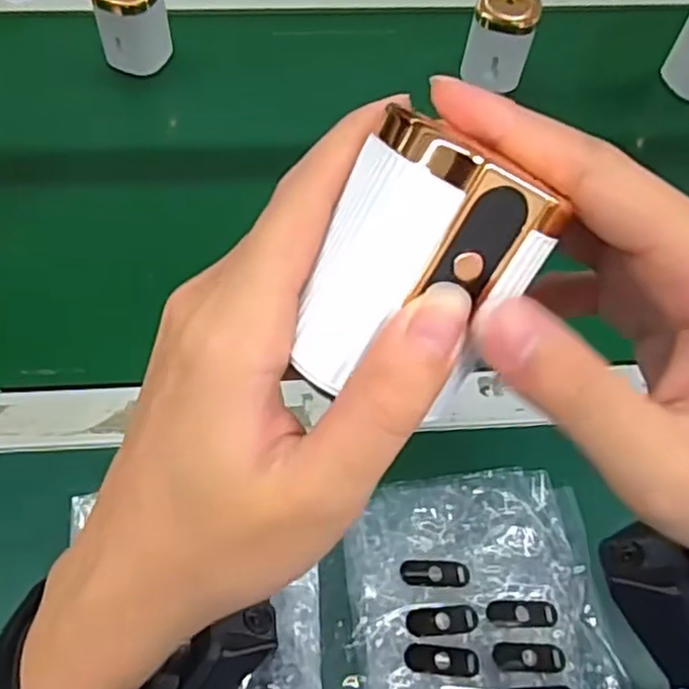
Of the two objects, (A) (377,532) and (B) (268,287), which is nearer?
(B) (268,287)

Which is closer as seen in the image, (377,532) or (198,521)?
(198,521)

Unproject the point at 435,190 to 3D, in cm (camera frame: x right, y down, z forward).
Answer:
(2.2, -3.7, 17.1)

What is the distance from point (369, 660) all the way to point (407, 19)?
592 millimetres

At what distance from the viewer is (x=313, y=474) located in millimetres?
178

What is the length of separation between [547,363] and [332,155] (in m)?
0.08

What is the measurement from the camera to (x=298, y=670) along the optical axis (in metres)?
0.37

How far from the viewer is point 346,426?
175 millimetres

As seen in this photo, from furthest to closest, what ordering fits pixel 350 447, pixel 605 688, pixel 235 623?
pixel 605 688 > pixel 235 623 > pixel 350 447

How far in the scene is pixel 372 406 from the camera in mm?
173

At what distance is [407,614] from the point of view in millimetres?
398

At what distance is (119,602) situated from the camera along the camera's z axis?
200 mm

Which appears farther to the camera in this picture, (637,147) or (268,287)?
(637,147)

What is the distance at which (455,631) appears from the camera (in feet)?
1.30

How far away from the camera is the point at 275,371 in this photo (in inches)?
7.32

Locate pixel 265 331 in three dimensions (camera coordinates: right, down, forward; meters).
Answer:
(-0.021, -0.004, 0.183)

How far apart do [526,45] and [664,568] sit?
1.655 feet

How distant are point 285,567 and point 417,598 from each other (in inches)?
9.10

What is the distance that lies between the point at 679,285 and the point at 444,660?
281 mm

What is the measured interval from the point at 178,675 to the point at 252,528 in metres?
0.10

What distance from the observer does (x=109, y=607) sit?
0.20m

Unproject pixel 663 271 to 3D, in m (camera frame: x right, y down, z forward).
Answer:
(0.082, -0.019, 0.183)

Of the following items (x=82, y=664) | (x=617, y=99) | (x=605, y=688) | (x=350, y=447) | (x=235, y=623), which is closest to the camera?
(x=350, y=447)
